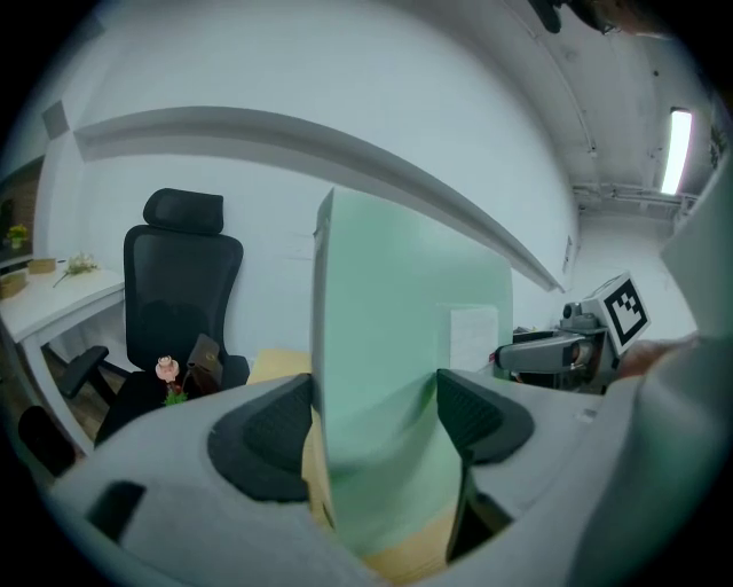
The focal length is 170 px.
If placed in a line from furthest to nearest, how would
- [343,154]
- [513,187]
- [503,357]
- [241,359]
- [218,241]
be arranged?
1. [513,187]
2. [343,154]
3. [218,241]
4. [241,359]
5. [503,357]

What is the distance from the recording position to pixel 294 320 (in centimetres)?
78.3

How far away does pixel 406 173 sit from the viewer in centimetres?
71.8

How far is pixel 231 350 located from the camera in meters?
0.689

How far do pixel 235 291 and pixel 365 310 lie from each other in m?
0.825

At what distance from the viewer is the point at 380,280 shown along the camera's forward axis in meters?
0.084

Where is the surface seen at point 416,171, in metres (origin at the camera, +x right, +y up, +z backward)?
(0.201, 0.536, -0.672)

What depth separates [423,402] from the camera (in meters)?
0.091

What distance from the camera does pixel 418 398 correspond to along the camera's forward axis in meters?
0.090

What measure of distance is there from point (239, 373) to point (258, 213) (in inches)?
23.76

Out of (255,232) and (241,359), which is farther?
(255,232)

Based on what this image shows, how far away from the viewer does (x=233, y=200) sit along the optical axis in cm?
55.2

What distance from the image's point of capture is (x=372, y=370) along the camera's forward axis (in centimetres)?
7.9

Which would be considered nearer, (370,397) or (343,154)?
(370,397)

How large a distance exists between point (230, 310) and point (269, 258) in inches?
11.99

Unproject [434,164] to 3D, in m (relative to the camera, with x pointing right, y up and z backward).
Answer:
(0.289, 0.578, -0.661)

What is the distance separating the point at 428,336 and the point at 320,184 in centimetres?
79.3

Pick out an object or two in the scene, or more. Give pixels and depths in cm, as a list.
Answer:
- box [402, 321]: 8.6 cm
